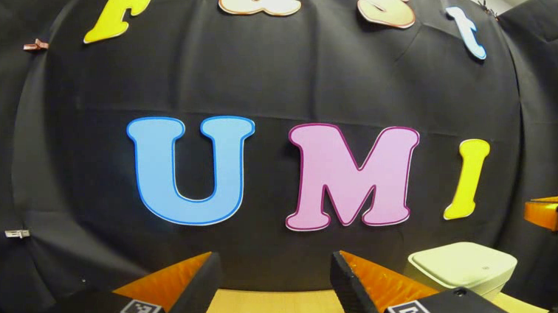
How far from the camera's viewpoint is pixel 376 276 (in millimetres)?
105

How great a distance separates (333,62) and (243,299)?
32.50 inches

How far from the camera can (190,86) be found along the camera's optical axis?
1.762 ft

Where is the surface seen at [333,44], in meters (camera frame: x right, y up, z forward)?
(0.150, 0.341, 0.557)

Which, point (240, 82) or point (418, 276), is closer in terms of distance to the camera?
point (418, 276)

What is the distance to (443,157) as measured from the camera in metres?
0.57

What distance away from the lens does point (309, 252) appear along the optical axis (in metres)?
0.59

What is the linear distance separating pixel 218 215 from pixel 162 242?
0.22 metres

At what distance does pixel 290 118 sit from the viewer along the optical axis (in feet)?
1.81

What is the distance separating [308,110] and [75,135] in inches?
27.12

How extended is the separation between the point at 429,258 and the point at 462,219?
0.36 m

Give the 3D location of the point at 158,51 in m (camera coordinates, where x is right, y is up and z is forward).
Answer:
(-0.329, 0.323, 0.526)

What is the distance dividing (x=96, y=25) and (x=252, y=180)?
32.28 inches

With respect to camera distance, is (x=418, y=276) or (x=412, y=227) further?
(x=412, y=227)

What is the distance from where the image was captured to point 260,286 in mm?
618

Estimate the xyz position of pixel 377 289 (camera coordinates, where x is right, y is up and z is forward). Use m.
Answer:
(0.048, -0.074, 0.092)

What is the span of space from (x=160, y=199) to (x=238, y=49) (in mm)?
478

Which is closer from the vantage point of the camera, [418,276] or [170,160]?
[418,276]

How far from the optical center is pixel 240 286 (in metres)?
0.62

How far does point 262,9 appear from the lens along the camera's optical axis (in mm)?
537

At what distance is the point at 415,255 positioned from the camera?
0.39 m
